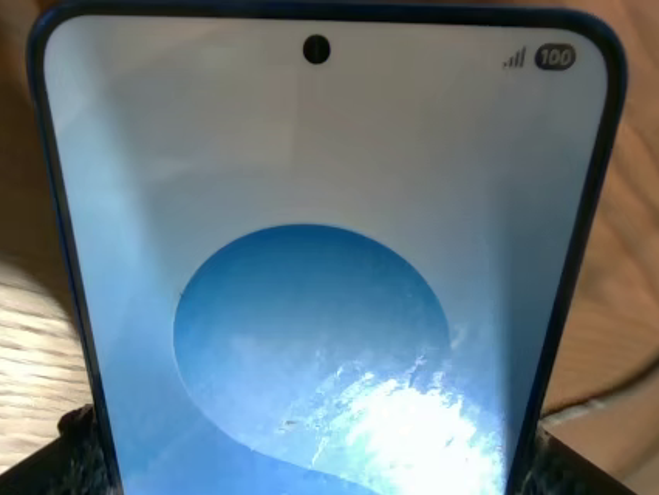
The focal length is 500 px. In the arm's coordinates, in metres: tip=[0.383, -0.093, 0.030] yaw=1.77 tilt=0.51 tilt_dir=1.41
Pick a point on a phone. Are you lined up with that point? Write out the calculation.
Phone: at (327, 161)
Where the gripper would land: (314, 457)
Offset right in the picture ~ 0.005 m
Offset up in the picture ~ 0.055 m
Picture right, in the arm's axes = (cos(yaw), sin(yaw)) = (cos(1.77), sin(1.77)) = (-0.198, 0.980)
Picture up, in the arm's axes = (-sin(yaw), cos(yaw)) = (-0.980, -0.198)
Move = offset right * picture right + offset up * picture up = 0.005 * (-0.198, 0.980) + 0.055 * (-0.980, -0.198) = (-0.055, -0.006) m
Goal = tip + move = (0.383, -0.093) + (-0.055, -0.006) = (0.328, -0.099) m
Distance to move = sqrt((-0.055)**2 + (-0.006)**2) = 0.055 m
Lined up (within 0.02 m)? 0.055 >= 0.02, so no
